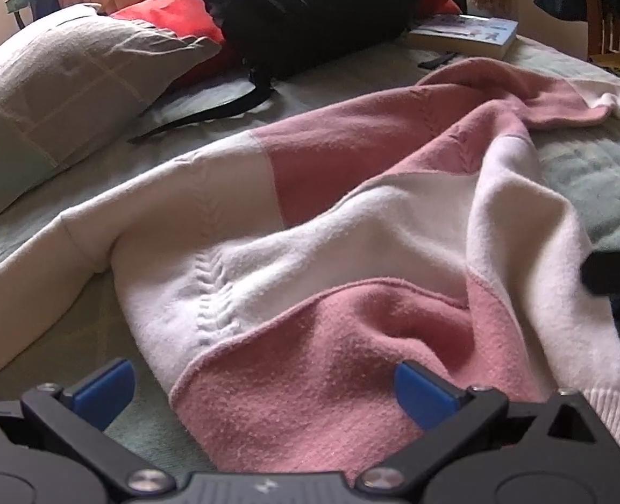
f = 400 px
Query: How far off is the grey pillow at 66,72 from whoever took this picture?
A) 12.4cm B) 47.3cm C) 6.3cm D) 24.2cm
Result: B)
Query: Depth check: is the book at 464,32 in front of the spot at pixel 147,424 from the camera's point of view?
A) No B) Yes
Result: A)
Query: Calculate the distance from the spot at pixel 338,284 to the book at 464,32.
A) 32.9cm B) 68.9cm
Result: B)
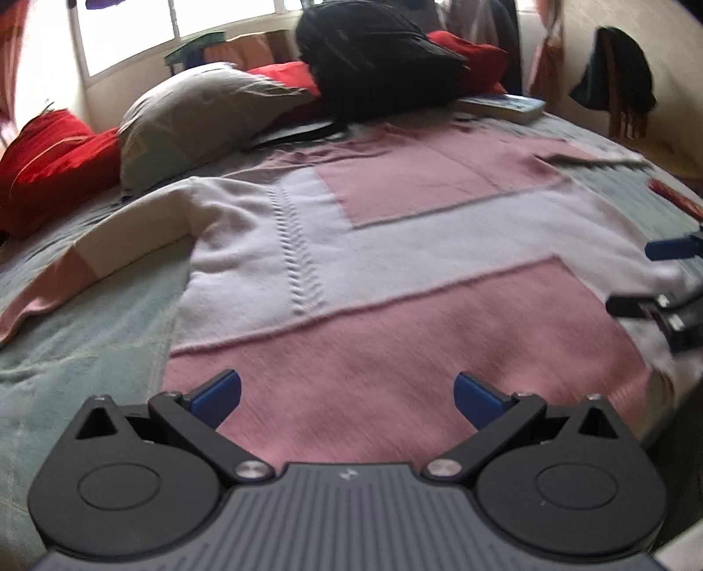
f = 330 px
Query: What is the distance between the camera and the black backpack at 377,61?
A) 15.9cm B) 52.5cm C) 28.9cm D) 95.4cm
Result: B)
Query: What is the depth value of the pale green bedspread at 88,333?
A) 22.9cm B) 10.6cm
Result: A)
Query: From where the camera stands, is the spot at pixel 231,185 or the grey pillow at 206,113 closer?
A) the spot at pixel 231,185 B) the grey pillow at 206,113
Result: A)
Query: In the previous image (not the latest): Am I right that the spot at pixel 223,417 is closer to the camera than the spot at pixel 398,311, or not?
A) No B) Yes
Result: B)
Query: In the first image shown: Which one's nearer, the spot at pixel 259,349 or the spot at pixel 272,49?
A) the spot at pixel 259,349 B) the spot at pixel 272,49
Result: A)
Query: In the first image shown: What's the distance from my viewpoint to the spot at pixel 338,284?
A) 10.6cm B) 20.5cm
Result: B)
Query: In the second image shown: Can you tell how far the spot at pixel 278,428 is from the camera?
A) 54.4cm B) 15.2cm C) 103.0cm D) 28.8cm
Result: B)
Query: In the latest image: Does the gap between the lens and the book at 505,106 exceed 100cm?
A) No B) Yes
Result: A)
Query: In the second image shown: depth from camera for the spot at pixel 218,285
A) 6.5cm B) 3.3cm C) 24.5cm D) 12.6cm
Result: C)
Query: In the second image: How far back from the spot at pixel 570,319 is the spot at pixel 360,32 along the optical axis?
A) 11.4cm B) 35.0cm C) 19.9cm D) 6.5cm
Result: B)
